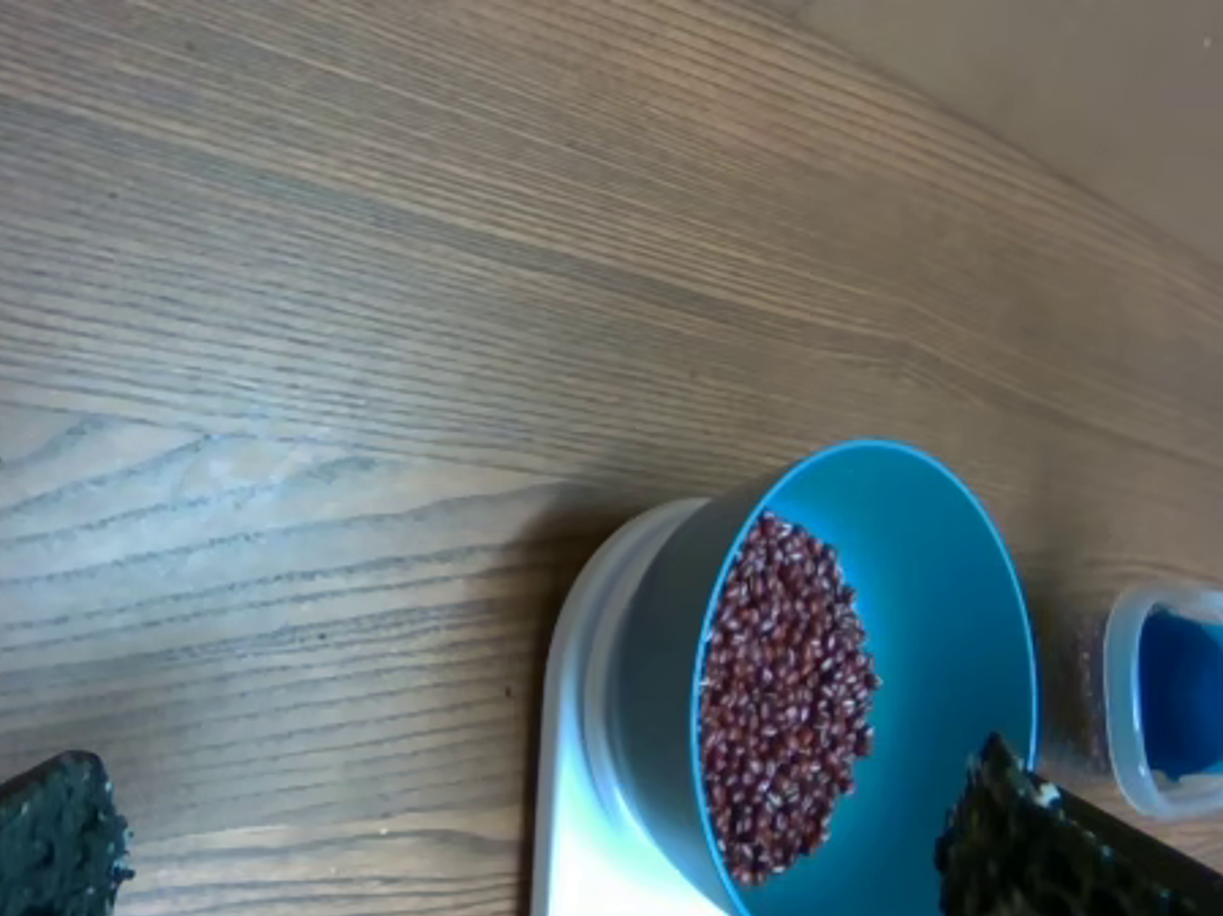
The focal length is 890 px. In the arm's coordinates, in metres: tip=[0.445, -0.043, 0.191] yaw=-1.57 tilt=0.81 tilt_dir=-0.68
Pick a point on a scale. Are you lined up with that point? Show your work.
Scale: at (604, 710)
Going straight down, the gripper lands at: (176, 684)
Offset right in the image ≈ 0.125 m
Offset up in the image ≈ -0.010 m
Image right, in the arm's axes = (cos(yaw), sin(yaw)) = (cos(-1.57), sin(-1.57)) = (0.001, -1.000)
Image up, in the arm's axes = (-sin(yaw), cos(yaw)) = (1.000, 0.001)
Move = offset right × image right + offset up × image up = 0.125 × (0.001, -1.000) + (-0.010) × (1.000, 0.001) = (-0.010, -0.125) m
Goal = tip + move = (0.445, -0.043) + (-0.010, -0.125) = (0.435, -0.168) m
Distance to move = √((-0.010)² + (-0.125)²) = 0.125 m
Lined up (within 0.02 m)? 0.125 ≥ 0.02, so no
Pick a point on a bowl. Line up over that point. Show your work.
Bowl: at (944, 626)
Going straight down, the gripper lands at: (176, 684)
Offset right in the image ≈ 0.261 m
Offset up in the image ≈ 0.019 m
Image right, in the arm's axes = (cos(yaw), sin(yaw)) = (cos(-1.57), sin(-1.57)) = (0.001, -1.000)
Image up, in the arm's axes = (-sin(yaw), cos(yaw)) = (1.000, 0.001)
Move = offset right × image right + offset up × image up = 0.261 × (0.001, -1.000) + 0.019 × (1.000, 0.001) = (0.019, -0.261) m
Goal = tip + move = (0.445, -0.043) + (0.019, -0.261) = (0.464, -0.304) m
Distance to move = √(0.019² + (-0.261)²) = 0.262 m
Lined up already (within 0.02 m)? 0.262 ≥ 0.02, so no
